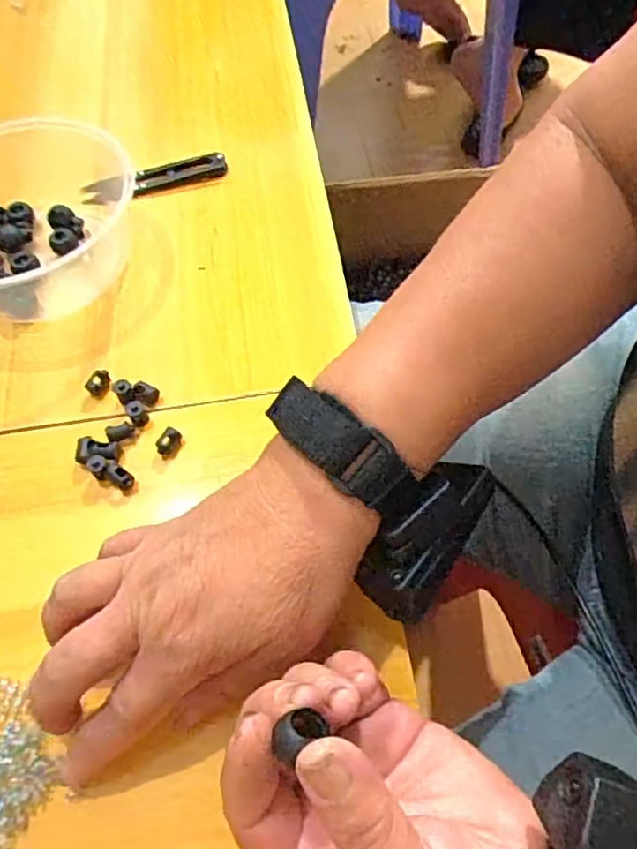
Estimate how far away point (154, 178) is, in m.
0.440
